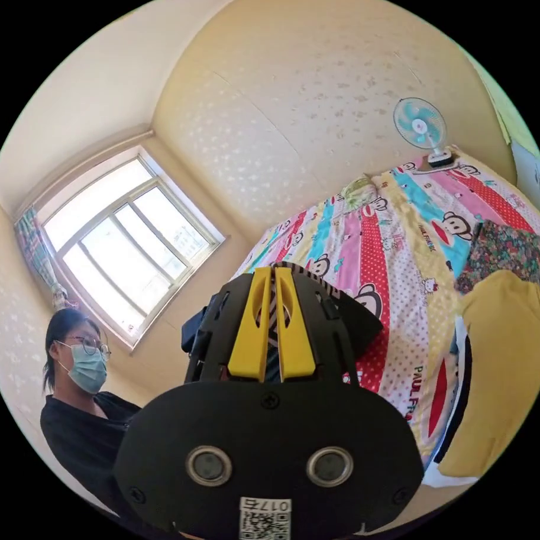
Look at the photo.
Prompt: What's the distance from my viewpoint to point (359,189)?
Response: approx. 3.3 ft

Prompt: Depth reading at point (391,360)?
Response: approx. 1.0 ft

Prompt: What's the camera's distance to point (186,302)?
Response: approx. 5.5 ft

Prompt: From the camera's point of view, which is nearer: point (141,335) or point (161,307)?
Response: point (141,335)

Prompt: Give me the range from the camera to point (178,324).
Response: approx. 5.1 ft

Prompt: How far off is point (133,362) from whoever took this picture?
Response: approx. 3.9 ft

